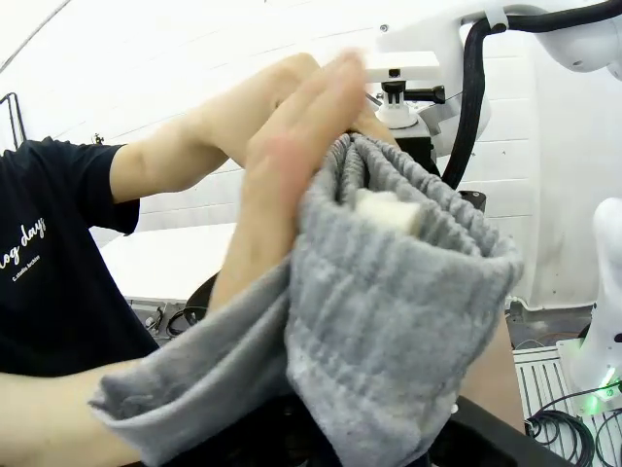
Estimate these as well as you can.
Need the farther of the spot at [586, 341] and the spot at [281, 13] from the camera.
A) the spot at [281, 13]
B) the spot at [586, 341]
A) the spot at [281, 13]
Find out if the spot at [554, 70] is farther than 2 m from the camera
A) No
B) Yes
A) No
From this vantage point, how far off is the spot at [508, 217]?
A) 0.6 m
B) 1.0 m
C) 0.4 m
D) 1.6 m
D) 1.6 m
